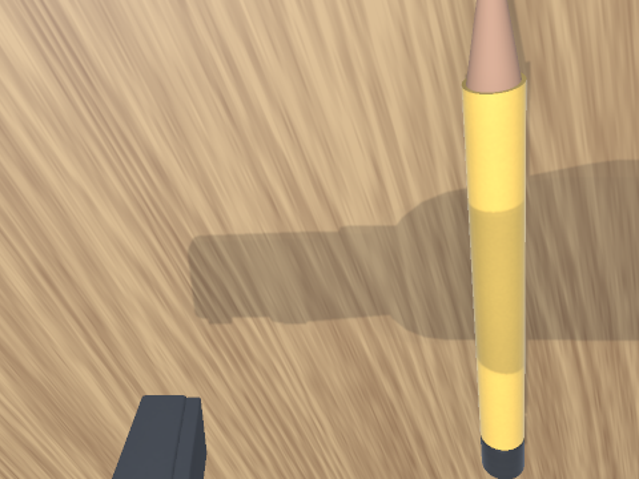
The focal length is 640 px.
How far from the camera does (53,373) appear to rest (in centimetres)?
14.5

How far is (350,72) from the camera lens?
0.11 meters

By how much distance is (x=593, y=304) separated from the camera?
13.8 centimetres

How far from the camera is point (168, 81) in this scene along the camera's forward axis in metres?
0.11

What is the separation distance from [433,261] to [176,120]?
5.7 cm

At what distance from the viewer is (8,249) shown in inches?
4.92

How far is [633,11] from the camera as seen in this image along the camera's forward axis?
0.341 ft

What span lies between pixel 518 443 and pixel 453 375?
2.1 centimetres

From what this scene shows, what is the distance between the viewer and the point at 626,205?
0.12 m

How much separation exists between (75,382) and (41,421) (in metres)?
0.02

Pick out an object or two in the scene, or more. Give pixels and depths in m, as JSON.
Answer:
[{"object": "pen", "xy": [497, 232], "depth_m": 0.115}]

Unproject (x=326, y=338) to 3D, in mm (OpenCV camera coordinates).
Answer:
(2, 22, 141)

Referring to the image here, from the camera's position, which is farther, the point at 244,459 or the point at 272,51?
the point at 244,459

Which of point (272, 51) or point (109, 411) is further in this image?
point (109, 411)

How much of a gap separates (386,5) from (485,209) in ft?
0.12

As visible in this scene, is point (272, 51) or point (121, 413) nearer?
point (272, 51)

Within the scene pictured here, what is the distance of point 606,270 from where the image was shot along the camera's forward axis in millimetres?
133

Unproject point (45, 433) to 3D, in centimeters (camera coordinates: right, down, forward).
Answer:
(-6.8, 4.8, 15.7)
